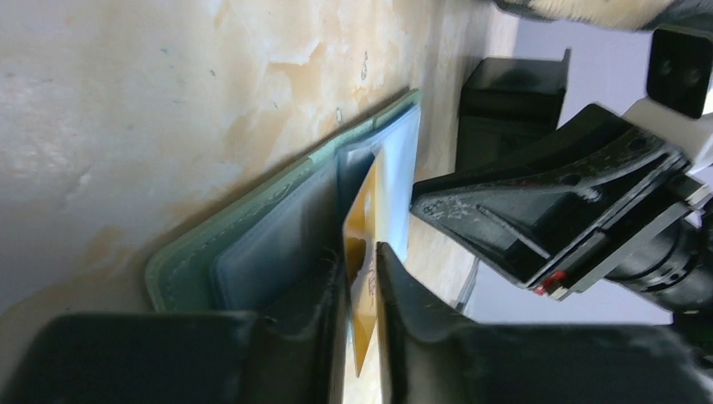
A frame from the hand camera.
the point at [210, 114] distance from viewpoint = 8.2 centimetres
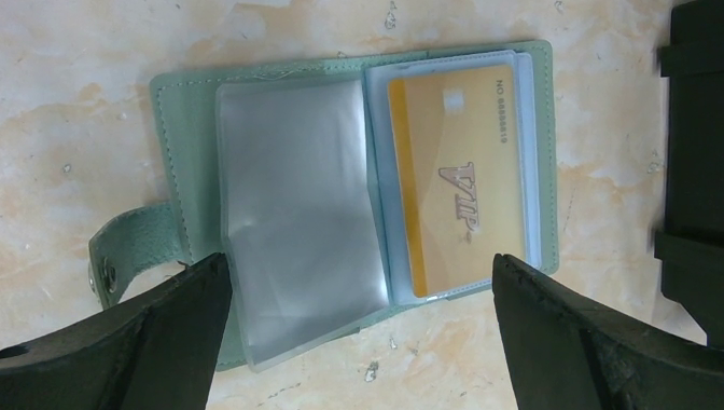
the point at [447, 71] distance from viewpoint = 17.6 centimetres
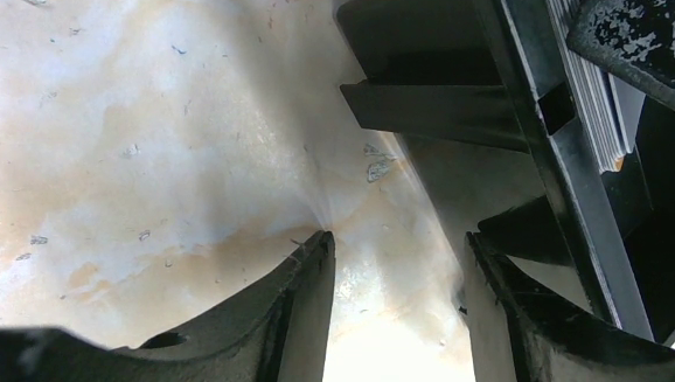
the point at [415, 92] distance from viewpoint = 12.0 centimetres
